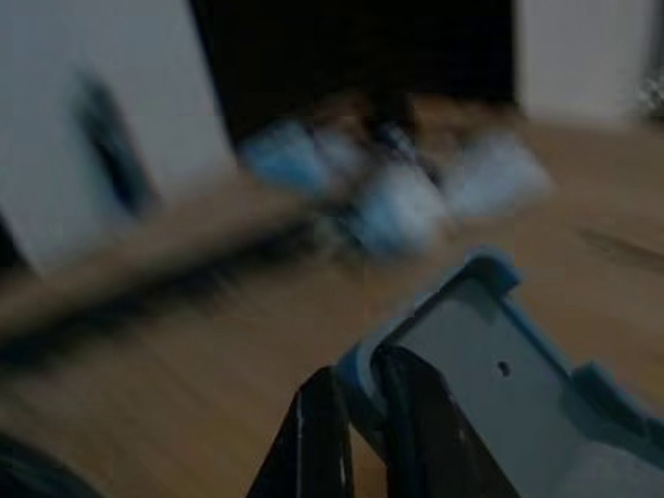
- distance camera the spot at pixel x=421, y=303
- 153 millimetres
- camera distance: the spot at pixel x=391, y=395 less than the spot at pixel x=154, y=137?
- yes
- Report the depth value at the spot at pixel x=600, y=417.
- 157 millimetres
- Please compute the straight-line distance between the spot at pixel x=197, y=46 and the spot at pixel x=65, y=179.
- 260 millimetres
- how far is the spot at pixel x=391, y=395 from the spot at pixel x=143, y=36 in real life
- 856 millimetres
